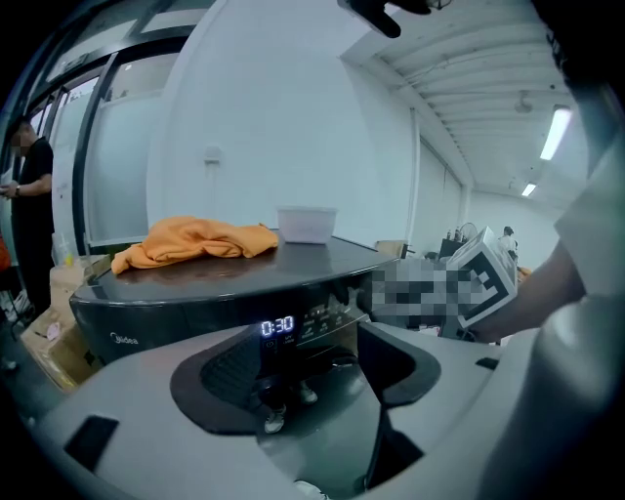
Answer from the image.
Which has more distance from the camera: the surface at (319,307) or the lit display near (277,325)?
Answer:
The surface at (319,307)
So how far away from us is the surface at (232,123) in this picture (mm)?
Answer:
617 mm
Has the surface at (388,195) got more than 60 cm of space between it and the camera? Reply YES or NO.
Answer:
YES
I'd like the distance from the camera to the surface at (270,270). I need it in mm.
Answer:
208 mm
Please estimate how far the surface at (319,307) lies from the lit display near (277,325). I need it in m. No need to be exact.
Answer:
0.06 m
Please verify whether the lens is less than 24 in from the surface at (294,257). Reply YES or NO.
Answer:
YES
